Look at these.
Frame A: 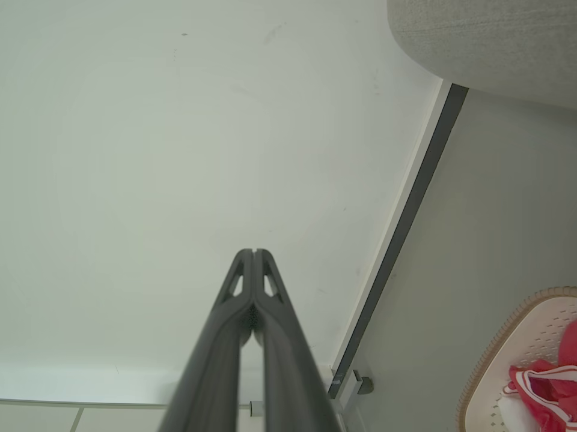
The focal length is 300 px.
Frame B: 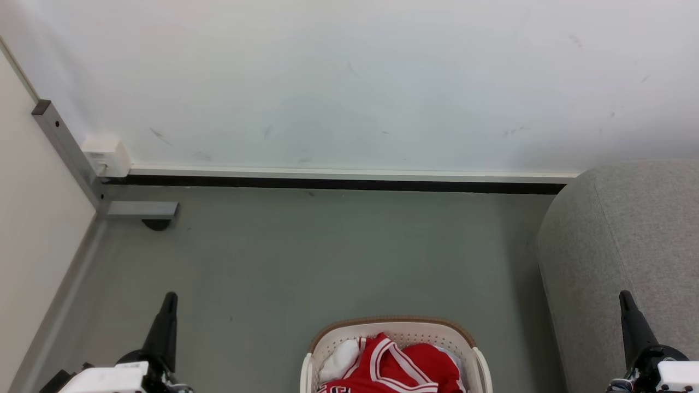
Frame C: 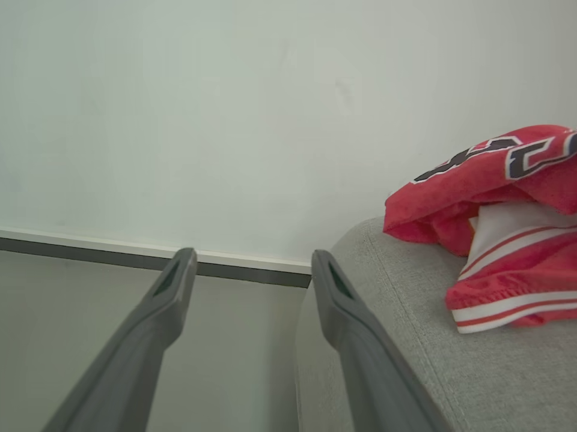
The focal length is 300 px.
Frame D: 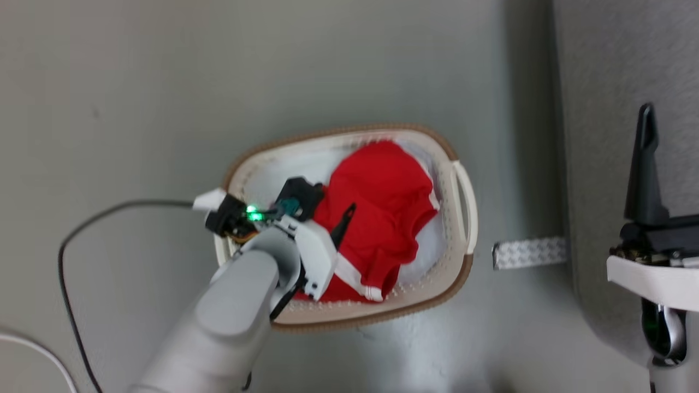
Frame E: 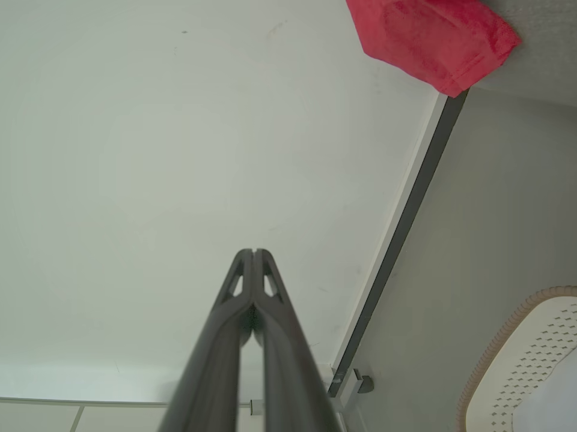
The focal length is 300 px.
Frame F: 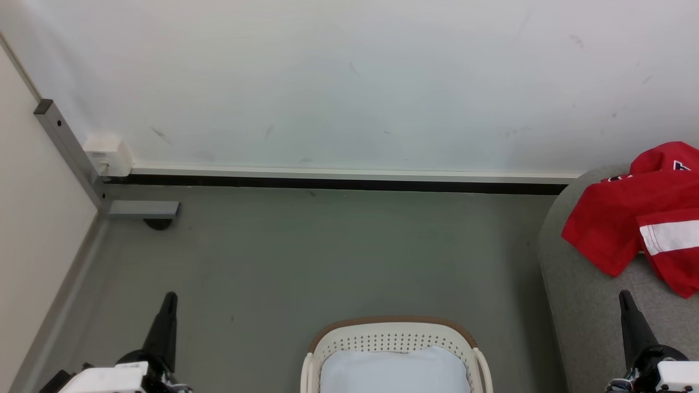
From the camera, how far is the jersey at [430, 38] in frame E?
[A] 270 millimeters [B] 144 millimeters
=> [A]
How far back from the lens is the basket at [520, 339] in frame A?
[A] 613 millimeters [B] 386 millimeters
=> [B]
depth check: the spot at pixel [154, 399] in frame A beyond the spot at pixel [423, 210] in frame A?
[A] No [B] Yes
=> [B]
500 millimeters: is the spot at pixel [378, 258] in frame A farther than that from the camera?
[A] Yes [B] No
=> [A]
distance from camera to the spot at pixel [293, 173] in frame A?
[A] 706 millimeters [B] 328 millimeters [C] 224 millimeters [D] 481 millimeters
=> [A]
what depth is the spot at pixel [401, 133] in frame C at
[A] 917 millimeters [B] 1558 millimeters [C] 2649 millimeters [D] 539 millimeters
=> [D]
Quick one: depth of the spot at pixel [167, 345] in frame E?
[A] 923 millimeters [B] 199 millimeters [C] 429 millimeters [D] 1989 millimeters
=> [A]
